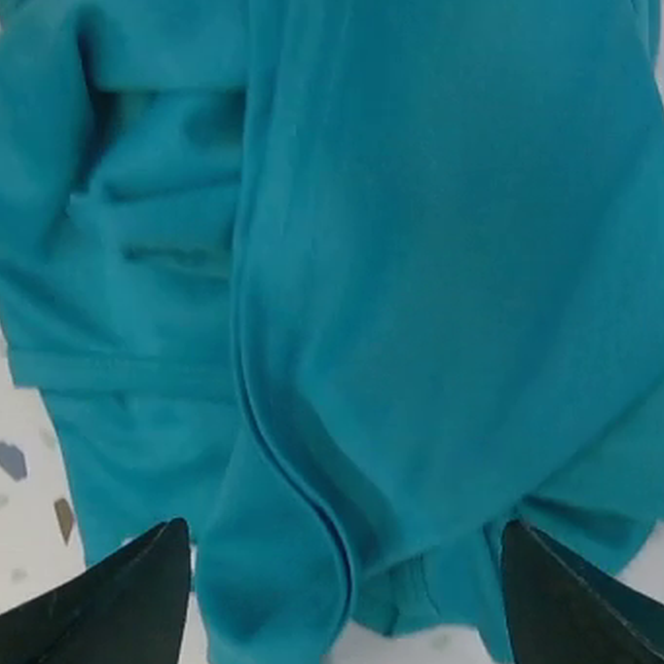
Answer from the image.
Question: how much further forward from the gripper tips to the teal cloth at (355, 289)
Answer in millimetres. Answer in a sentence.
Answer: The forward distance from the fingertips along the gripper's axis to the teal cloth is 71 mm.

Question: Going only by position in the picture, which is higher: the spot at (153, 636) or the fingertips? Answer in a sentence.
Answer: The fingertips are higher in the picture.

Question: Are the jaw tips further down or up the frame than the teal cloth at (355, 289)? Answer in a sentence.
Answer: In the frame, the jaw tips appear further down.

